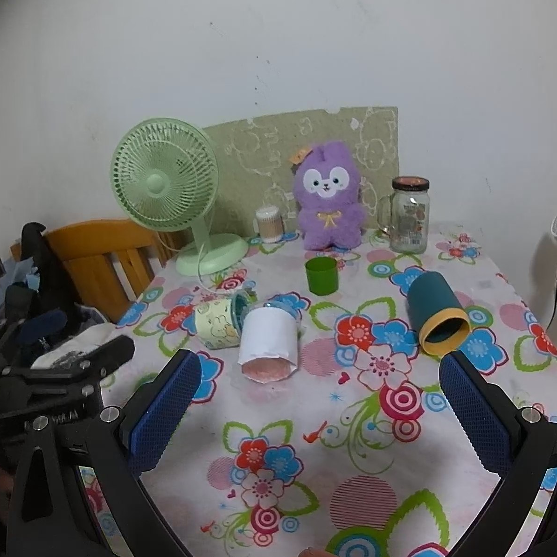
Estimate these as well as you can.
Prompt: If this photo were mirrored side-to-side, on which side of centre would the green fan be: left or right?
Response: right

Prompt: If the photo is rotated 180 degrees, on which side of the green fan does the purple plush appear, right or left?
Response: left

